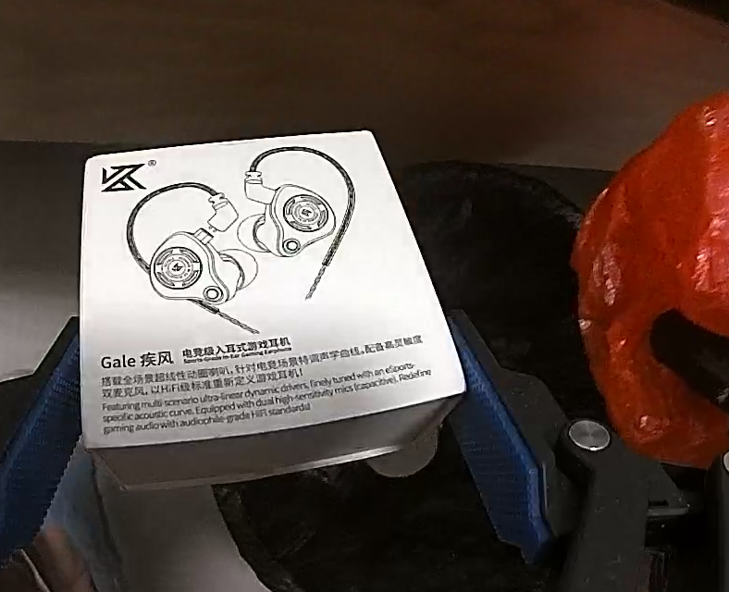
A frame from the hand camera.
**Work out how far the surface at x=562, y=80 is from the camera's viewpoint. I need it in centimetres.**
The camera is 22.6 centimetres from the surface at x=562, y=80.

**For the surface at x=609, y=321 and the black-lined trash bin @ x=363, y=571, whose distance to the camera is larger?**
The farther one is the black-lined trash bin @ x=363, y=571.

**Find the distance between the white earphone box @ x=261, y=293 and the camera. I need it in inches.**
About 4.2 inches from the camera.

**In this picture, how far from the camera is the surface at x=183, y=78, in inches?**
About 8.2 inches.

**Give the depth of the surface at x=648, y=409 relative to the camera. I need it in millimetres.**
156 millimetres from the camera.

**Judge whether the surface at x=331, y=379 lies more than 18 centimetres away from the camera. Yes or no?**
no

